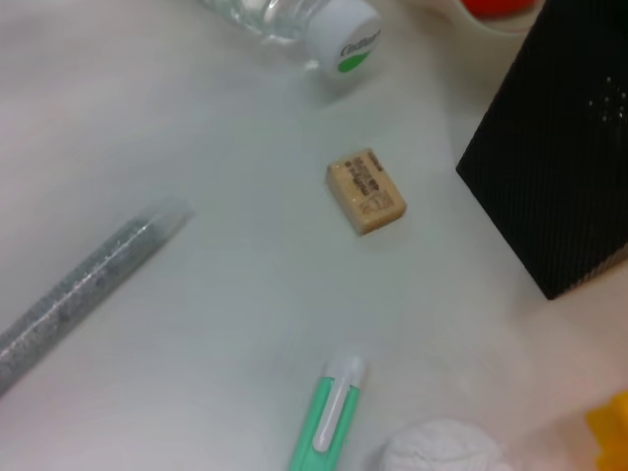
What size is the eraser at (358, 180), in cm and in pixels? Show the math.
Physical span ≈ 3.3 cm
Edges: (344, 157), (385, 224)
Span in pixels = √((385 − 344)² + (224 − 157)²) = 79 px
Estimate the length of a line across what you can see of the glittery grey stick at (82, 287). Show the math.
Physical span ≈ 1.5 cm
Edges: (69, 274), (97, 303)
Span in pixels = √((97 − 69)² + (303 − 274)²) = 40 px
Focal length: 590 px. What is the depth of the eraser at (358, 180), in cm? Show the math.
Depth = focal length × physical span ÷ span in pixels = 590 × 3.3 ÷ 79 = 24.6 cm
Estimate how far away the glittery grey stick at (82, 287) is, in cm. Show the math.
Depth = focal length × physical span ÷ span in pixels = 590 × 1.5 ÷ 40 = 22.1 cm
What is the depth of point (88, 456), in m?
0.208
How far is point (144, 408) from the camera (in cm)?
21.6
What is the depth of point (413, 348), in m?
0.233
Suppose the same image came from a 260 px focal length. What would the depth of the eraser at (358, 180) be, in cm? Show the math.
Depth = focal length × physical span ÷ span in pixels = 260 × 3.3 ÷ 79 = 10.9 cm
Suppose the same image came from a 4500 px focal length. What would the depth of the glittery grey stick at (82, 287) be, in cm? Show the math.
Depth = focal length × physical span ÷ span in pixels = 4500 × 1.5 ÷ 40 = 168.8 cm
